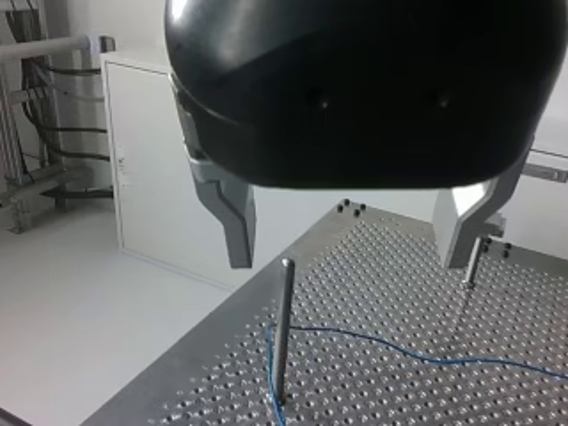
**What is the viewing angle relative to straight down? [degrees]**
64

